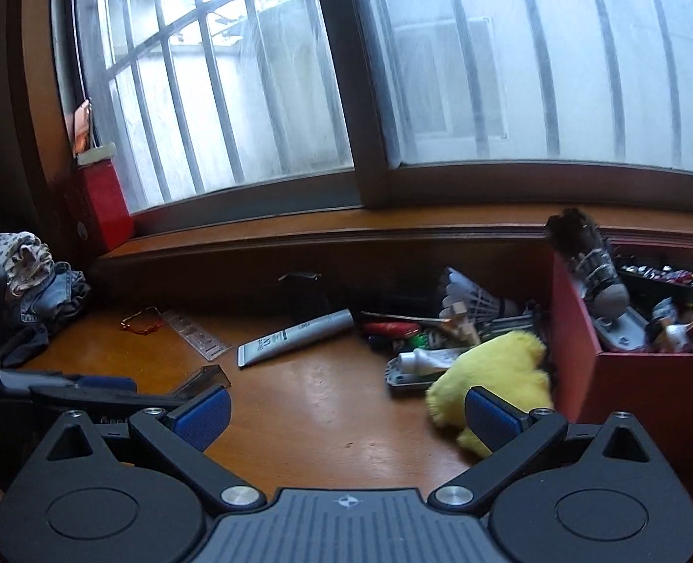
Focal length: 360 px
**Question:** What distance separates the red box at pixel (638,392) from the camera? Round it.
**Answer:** About 15 cm.

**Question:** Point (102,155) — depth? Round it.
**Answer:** Approximately 61 cm.

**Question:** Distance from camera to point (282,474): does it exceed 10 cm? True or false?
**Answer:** True.

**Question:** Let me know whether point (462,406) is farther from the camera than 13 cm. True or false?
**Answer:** True.

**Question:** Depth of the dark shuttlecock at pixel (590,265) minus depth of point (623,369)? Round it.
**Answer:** Around 6 cm deeper.

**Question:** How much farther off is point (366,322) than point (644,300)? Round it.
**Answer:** That's about 18 cm.

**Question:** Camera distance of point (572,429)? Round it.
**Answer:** Point (572,429) sits about 8 cm away.

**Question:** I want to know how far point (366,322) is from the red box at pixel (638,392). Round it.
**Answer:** Straight line: 27 cm.

